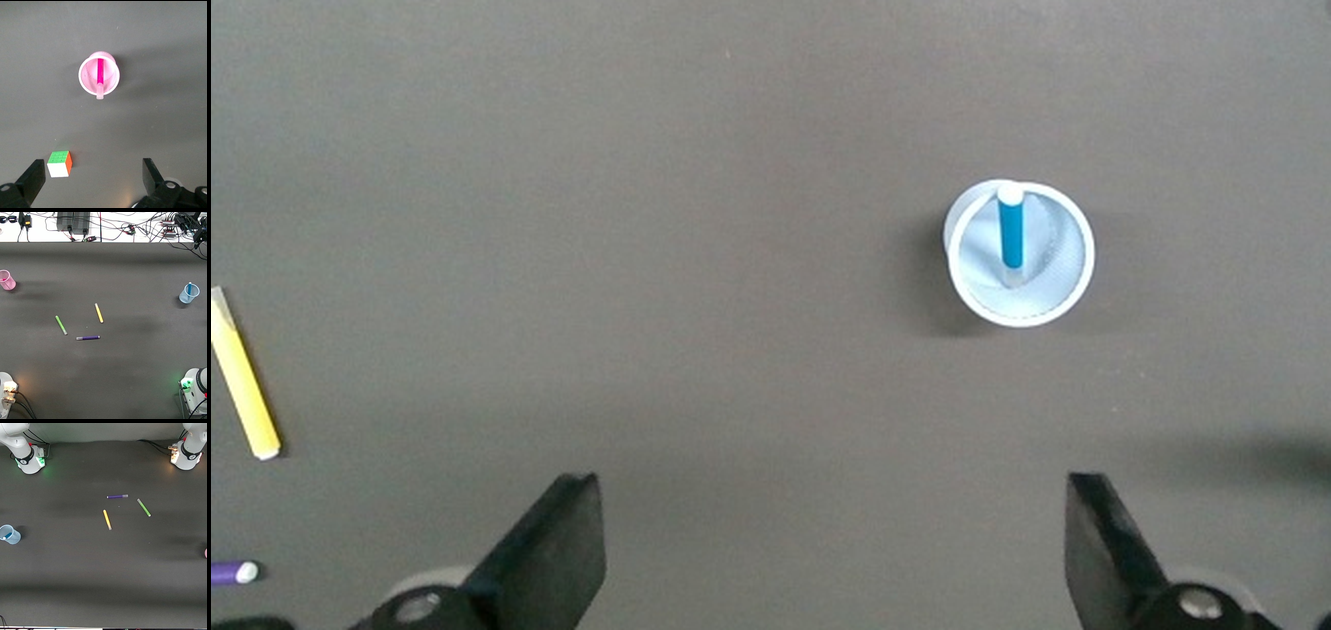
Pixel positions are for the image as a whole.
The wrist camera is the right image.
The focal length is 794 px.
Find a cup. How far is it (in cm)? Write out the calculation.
Location: (1062, 275)
Edge pixels: (1019, 182), (1019, 328)
Size in pixels = 328 - 182 = 146 px
Real size ≈ 9.5 cm
Depth = focal length * real size / size in pixels = 794 * 9.5 / 146 = 51.7 cm
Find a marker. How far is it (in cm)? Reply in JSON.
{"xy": [1008, 236], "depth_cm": 51.7}
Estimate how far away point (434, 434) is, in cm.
59.2
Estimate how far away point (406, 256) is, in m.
0.579
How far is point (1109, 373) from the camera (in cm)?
59.9
